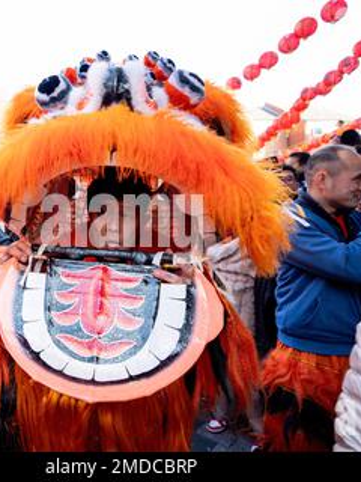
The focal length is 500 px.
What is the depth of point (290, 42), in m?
5.699
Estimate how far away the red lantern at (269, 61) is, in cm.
618.4
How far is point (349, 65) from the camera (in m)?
6.314
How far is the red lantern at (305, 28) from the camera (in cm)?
534.0
